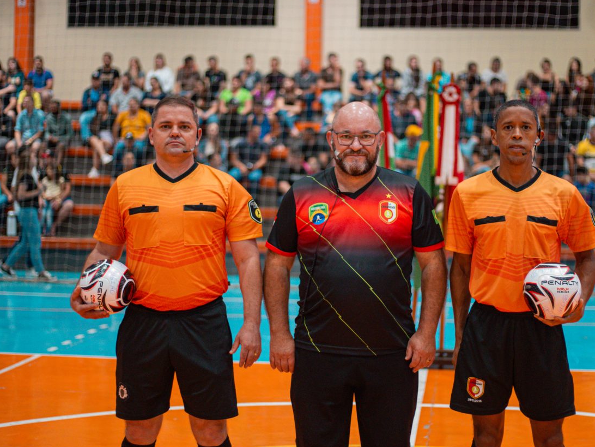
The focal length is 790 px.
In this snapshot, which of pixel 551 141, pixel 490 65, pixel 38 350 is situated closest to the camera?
pixel 38 350

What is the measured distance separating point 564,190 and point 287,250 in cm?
152

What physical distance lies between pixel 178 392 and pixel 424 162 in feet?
11.2

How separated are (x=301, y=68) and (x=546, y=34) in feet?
21.2

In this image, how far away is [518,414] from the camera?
6550 mm

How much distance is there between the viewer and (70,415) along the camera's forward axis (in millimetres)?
6551

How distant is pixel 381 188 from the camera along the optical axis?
3.84 meters

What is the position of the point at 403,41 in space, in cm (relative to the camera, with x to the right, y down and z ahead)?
(268, -459, 1982)

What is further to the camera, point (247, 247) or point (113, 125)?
point (113, 125)

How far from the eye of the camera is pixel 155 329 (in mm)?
4151

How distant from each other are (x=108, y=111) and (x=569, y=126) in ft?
32.6

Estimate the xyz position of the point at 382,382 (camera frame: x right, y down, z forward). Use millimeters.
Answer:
(407, 758, 3764)

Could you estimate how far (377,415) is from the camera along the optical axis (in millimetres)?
3784

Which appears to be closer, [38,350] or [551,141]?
[38,350]

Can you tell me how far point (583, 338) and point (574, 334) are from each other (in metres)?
0.23

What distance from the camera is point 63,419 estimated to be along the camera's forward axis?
21.1 feet

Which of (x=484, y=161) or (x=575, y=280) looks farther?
(x=484, y=161)

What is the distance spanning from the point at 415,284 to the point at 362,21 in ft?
41.5

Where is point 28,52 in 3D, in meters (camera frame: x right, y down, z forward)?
(-6.81, -4.32, 20.27)

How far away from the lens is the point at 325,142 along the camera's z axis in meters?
15.6

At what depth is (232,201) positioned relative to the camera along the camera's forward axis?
14.0 feet

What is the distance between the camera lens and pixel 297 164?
15656mm

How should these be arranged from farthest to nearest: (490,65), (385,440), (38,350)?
(490,65), (38,350), (385,440)
